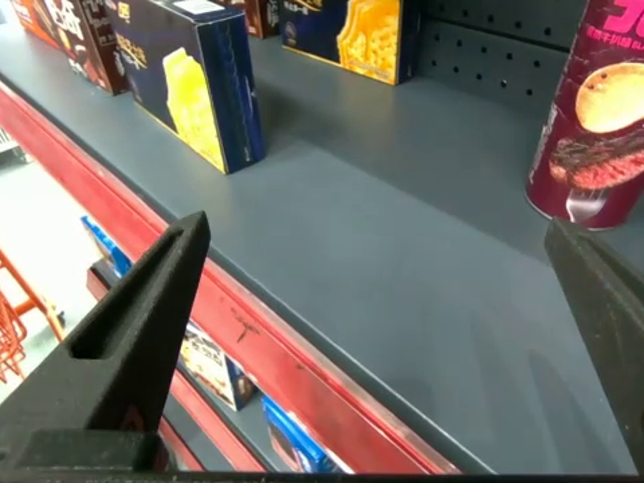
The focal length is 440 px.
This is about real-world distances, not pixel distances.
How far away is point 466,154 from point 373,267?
0.471 ft

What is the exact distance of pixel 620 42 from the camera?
0.734 feet

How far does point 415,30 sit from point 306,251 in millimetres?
281

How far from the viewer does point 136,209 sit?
1.098 ft

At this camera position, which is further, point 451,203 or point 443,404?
point 451,203

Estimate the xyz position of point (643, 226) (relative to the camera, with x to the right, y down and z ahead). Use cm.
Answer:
(22.6, -1.1, 29.3)

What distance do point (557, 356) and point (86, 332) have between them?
0.733ft

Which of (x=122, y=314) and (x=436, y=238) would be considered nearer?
(x=122, y=314)

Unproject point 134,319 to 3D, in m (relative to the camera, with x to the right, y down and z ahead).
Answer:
(-0.036, 0.015, 0.088)

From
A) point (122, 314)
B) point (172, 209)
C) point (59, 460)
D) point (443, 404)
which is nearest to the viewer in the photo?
point (59, 460)

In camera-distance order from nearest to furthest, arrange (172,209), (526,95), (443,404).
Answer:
(443,404)
(172,209)
(526,95)

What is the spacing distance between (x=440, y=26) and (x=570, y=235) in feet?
1.224

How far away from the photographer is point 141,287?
9.8 centimetres

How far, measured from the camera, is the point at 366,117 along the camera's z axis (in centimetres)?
39.7

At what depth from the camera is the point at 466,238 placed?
0.286 m

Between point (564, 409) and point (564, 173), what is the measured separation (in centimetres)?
15.2

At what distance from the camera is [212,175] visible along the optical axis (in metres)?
0.345

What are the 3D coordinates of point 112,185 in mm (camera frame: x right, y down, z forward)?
(-162, -43, 351)

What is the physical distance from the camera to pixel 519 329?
237 mm

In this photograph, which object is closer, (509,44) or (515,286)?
(515,286)

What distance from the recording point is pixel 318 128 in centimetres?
38.8

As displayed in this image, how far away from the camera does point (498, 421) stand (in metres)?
0.201

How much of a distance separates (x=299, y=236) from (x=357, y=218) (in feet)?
0.139
